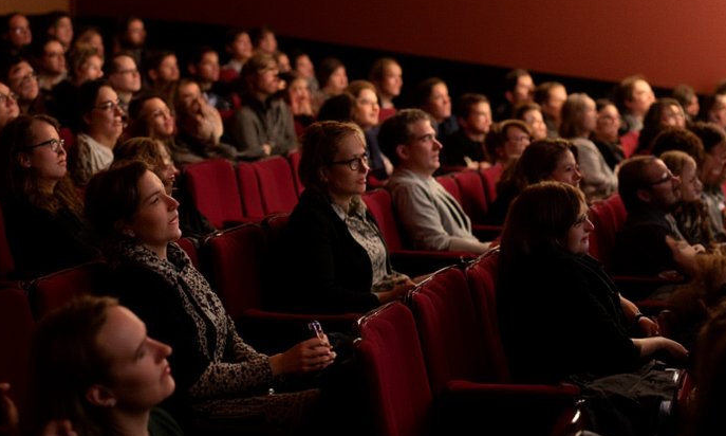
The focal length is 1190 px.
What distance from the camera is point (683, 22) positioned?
8.24 meters

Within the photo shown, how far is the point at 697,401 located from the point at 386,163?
182 inches

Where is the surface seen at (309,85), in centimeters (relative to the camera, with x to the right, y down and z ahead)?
(-35, -87, 777)

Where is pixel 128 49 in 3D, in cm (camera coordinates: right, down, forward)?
(-171, -123, 860)

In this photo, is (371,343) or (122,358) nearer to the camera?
(122,358)

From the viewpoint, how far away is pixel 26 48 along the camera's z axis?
8221 millimetres

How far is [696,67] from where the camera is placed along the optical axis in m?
8.23

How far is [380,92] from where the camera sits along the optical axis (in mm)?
7560

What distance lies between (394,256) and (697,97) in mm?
4771

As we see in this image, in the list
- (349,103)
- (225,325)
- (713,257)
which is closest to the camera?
(225,325)

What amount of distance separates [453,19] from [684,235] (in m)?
4.63

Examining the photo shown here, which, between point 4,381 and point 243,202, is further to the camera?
point 243,202

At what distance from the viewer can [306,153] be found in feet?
11.8

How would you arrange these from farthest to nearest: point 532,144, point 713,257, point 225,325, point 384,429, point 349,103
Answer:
point 349,103
point 532,144
point 713,257
point 225,325
point 384,429

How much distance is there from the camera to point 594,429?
8.58ft

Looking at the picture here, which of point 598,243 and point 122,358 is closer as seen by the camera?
point 122,358

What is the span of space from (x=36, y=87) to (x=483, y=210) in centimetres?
236

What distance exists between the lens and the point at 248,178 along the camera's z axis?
15.9 ft

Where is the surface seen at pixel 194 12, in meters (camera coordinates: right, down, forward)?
(-1.36, -1.66, 9.52)

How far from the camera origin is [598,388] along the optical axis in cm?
274

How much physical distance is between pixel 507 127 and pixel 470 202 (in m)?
0.56

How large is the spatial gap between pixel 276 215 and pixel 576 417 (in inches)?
59.7

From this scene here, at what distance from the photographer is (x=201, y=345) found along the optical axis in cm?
268
